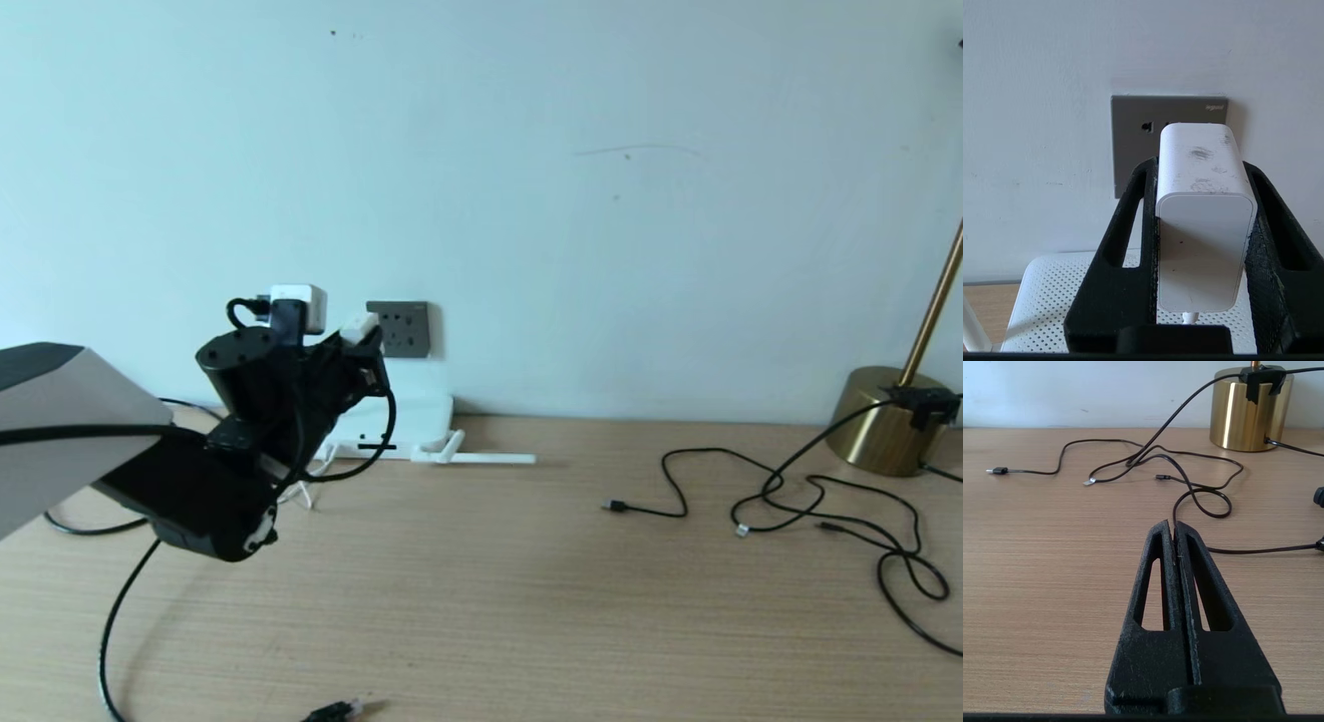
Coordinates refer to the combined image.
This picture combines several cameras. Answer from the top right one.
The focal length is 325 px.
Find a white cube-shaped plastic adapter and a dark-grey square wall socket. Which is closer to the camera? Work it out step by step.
White cube-shaped plastic adapter: pixel (1205, 220), depth ≈ 10.2 cm
Dark-grey square wall socket: pixel (1136, 140), depth ≈ 25.4 cm
Compare the depths: 10.2 < 25.4
Closer: white cube-shaped plastic adapter
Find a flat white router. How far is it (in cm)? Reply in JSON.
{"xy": [1049, 301], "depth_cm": 28.8}
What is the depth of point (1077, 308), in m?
0.073
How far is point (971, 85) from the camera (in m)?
0.228
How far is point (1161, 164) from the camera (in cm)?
11.2
